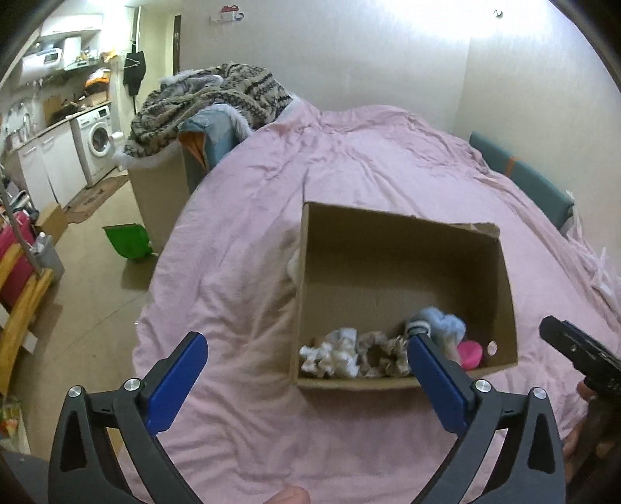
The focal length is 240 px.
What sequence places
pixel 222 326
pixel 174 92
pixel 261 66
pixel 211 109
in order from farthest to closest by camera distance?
pixel 261 66
pixel 174 92
pixel 211 109
pixel 222 326

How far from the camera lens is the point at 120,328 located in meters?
0.734

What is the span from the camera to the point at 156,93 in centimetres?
69.7

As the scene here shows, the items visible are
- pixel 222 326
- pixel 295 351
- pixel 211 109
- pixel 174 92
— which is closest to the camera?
pixel 295 351

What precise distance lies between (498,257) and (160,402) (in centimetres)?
38.1

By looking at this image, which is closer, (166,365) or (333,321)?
(166,365)

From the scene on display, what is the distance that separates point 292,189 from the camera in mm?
549

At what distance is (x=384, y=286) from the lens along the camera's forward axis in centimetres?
32.7

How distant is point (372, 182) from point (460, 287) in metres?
0.458

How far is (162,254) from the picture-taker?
13.73 inches

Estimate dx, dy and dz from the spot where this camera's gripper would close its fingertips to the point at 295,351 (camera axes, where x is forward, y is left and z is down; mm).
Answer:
(59, 10, 38)

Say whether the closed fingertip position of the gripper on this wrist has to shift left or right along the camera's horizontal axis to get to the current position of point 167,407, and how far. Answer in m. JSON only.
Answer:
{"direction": "left", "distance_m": 0.050}

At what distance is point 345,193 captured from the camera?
1.957ft

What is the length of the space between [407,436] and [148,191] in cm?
96.6

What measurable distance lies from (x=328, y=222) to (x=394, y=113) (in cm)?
140.9

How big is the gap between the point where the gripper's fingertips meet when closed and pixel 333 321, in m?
0.177

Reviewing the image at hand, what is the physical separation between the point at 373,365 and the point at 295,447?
13.9cm

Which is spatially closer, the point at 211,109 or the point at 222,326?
the point at 222,326

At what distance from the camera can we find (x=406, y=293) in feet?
1.065

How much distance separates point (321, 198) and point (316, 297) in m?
0.317

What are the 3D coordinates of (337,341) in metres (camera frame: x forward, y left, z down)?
(0.274, -0.036, 0.093)

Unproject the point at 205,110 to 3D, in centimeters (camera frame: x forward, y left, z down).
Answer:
(48.9, 26.5, -40.0)

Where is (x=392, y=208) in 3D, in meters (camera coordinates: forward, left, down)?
(0.570, -0.215, -0.139)

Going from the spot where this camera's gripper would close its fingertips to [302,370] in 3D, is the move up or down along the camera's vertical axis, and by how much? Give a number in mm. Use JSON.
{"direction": "down", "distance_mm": 78}

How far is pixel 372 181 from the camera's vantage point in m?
0.699

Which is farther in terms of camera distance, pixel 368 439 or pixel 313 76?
pixel 313 76

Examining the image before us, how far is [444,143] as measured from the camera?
1.079m
